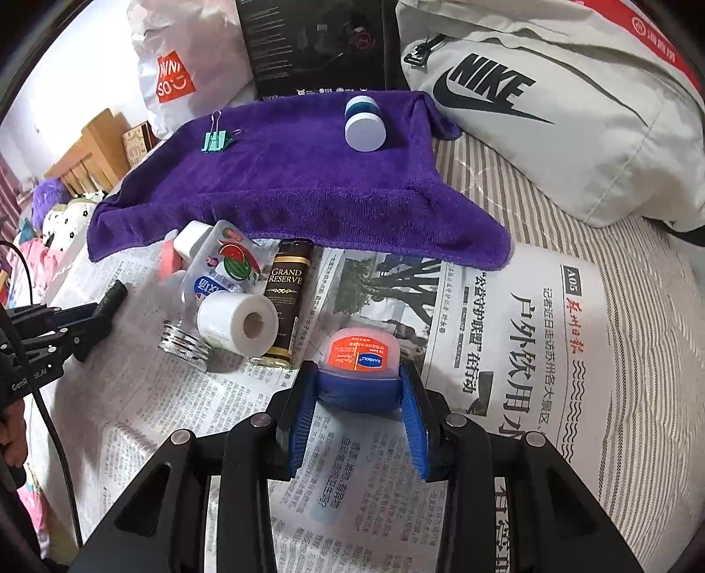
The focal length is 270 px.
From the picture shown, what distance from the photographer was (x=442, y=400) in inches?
3.43

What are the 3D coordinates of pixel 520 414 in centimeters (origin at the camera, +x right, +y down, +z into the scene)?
(8.0, 5.6, 10.7)

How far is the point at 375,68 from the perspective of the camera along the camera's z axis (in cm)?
26.2

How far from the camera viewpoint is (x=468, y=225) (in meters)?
0.135

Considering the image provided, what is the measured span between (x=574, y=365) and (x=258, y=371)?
6.81 inches

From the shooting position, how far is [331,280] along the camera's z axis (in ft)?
0.513

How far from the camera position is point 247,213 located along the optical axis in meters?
0.156

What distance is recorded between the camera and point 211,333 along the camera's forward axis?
0.112 metres

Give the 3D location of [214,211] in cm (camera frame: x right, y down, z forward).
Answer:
(-9.7, -6.0, 15.8)

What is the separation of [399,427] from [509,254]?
122 millimetres

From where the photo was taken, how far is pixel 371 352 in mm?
111

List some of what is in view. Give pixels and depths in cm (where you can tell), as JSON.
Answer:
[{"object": "blue balm jar", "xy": [359, 366], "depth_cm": 10.8}, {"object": "white-capped tube", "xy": [364, 125], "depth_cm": 19.6}, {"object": "green binder clip", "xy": [216, 141], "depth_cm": 25.3}, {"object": "clear bottle", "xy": [211, 287]}, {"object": "purple towel", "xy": [300, 193], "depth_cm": 14.3}, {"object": "newspaper", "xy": [506, 330], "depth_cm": 12.9}]

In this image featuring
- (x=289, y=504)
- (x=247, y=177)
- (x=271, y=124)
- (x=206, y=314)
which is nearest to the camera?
(x=289, y=504)

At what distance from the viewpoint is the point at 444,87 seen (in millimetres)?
212

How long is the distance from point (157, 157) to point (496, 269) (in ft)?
1.291

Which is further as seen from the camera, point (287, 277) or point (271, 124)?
point (271, 124)

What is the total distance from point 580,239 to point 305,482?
254mm

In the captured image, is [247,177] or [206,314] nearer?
[206,314]
